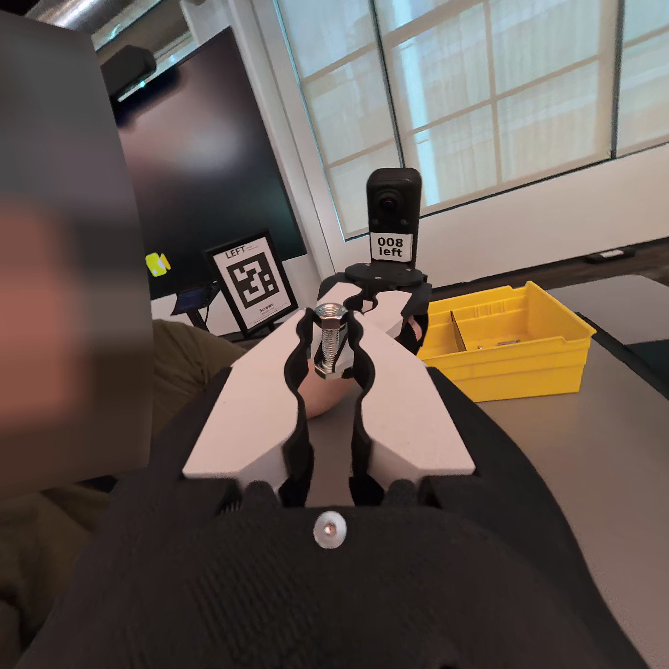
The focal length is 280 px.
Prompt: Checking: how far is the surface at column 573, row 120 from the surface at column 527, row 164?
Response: 1.2 ft

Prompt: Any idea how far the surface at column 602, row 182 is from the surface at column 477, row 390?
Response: 9.7 ft

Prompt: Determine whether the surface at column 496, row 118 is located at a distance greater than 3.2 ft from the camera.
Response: yes

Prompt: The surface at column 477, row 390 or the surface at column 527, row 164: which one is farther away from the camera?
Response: the surface at column 527, row 164

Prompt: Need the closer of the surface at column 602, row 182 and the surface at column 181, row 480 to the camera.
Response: the surface at column 181, row 480

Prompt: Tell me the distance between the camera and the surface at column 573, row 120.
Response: 7.1 ft

